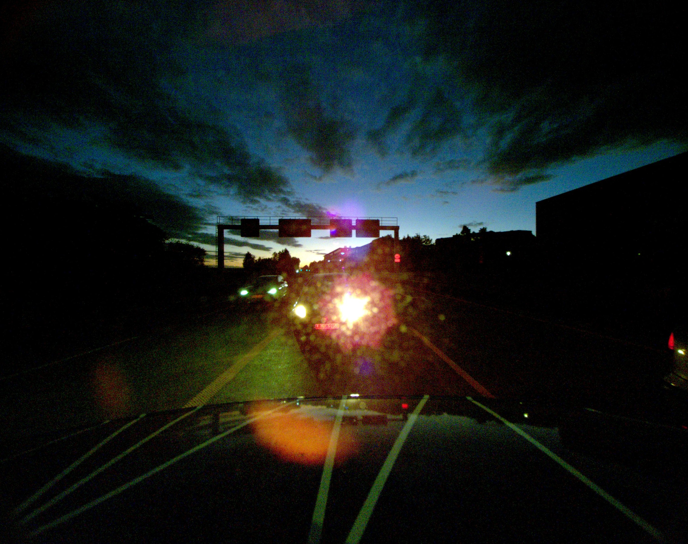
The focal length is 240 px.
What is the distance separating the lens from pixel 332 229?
29.8 meters

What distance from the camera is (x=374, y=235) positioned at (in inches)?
1202

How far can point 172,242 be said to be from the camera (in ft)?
79.3

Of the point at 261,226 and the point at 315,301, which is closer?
the point at 315,301

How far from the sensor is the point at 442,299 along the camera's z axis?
1210 cm

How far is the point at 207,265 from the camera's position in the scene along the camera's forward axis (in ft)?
92.9

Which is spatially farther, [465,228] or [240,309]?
[465,228]

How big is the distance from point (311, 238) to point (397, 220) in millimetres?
10938

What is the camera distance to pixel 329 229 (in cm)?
2989

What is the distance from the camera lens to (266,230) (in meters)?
29.2

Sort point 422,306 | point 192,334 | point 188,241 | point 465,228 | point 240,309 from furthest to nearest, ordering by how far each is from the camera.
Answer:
point 465,228 → point 188,241 → point 240,309 → point 422,306 → point 192,334

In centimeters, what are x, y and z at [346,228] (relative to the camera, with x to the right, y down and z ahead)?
(13, -568, 2941)

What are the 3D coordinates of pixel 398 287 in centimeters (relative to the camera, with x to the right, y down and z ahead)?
(441, 107, 2002)

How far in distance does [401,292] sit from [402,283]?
883 cm

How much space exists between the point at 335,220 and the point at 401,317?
2359 cm

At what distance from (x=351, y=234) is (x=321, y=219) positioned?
4.13 meters

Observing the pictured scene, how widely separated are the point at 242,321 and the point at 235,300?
788 cm

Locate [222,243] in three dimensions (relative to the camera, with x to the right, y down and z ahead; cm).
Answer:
(-1471, -367, 2897)

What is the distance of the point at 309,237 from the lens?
30.1 meters

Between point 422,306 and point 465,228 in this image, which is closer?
point 422,306

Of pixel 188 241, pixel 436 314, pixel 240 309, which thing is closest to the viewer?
pixel 436 314

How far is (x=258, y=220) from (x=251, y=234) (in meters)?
2.12

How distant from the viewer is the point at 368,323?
294 inches
